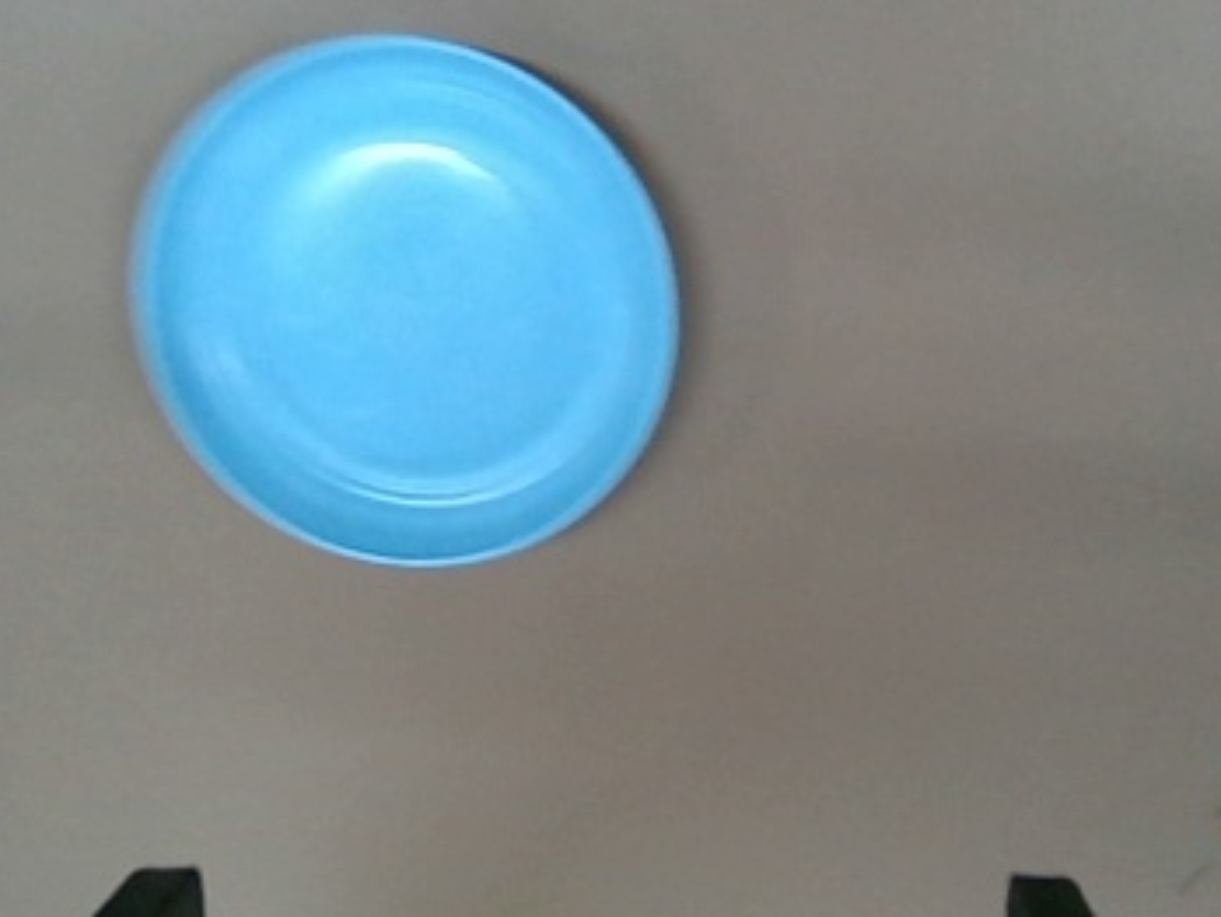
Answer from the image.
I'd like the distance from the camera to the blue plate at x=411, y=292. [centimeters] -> 51.9cm
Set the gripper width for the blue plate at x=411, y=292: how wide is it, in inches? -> 7.9in
